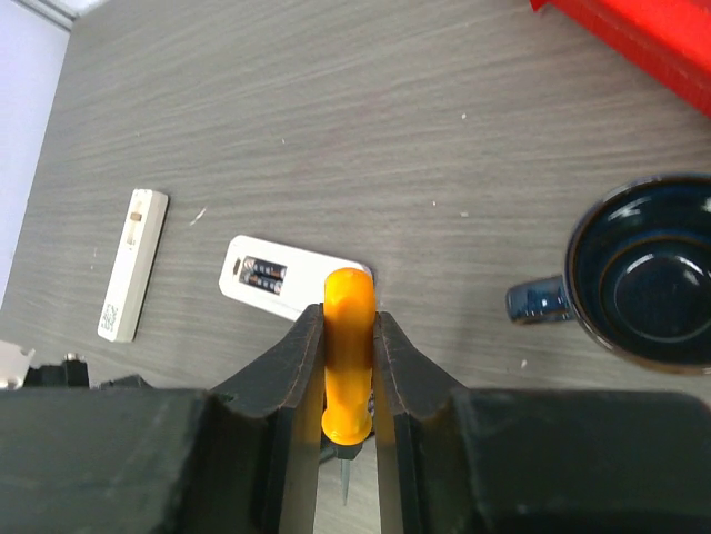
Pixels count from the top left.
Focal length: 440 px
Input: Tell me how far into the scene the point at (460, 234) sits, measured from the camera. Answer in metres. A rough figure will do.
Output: The depth is 0.26 metres.
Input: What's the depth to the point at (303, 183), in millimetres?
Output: Looks like 337 millimetres.
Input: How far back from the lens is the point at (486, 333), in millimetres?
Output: Approximately 239 millimetres.
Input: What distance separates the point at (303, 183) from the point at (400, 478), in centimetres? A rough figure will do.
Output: About 30 centimetres.
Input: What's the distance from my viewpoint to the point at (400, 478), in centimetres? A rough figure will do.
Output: The camera is 6 centimetres from the point at (400, 478).
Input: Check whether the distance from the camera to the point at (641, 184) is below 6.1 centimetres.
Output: No
